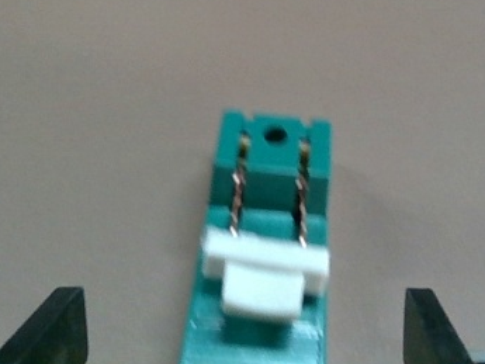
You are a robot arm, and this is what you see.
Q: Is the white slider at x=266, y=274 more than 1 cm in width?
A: yes
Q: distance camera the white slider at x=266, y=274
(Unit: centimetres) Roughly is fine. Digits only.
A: 16
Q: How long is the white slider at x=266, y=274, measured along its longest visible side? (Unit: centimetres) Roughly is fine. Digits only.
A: 4
